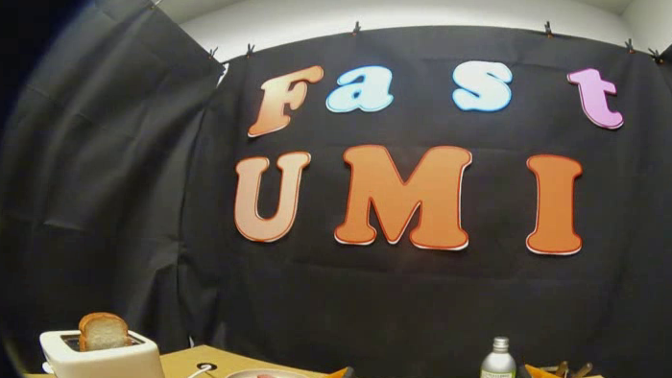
Q1. Which one's further back, pixel (218, 215) or pixel (530, 296)?
(A) pixel (218, 215) (B) pixel (530, 296)
A1. (A)

Q2. So how far away from us is pixel (395, 337) in this picture?
(A) 29.6 inches (B) 104.0 inches (C) 55.5 inches
A2. (A)

Q3. Need depth of pixel (314, 78) from the camera.
(A) 22.8 inches (B) 94.9 inches (C) 46.6 inches (D) 11.2 inches
A3. (C)

Q4. Do you think pixel (291, 28) or pixel (461, 231) is closer to the camera?
(A) pixel (461, 231) (B) pixel (291, 28)
A4. (A)

Q5. what depth is pixel (624, 212) at
(A) 48.7 inches (B) 206.2 inches (C) 23.6 inches (D) 100.2 inches
A5. (C)

Q6. Please compute the straight-line distance between pixel (530, 296) and pixel (395, 337).
(A) 29.7 inches (B) 15.3 inches
A6. (B)

